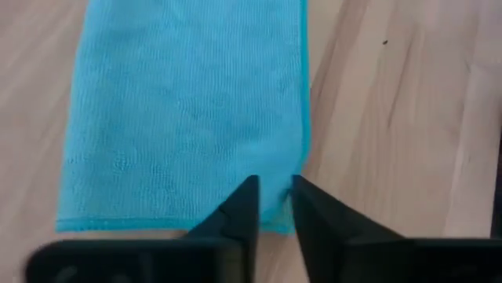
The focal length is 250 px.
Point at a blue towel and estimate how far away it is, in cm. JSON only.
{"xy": [189, 107], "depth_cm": 16.0}
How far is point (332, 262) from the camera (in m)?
0.06
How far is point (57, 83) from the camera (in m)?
0.15
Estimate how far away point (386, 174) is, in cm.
19.0
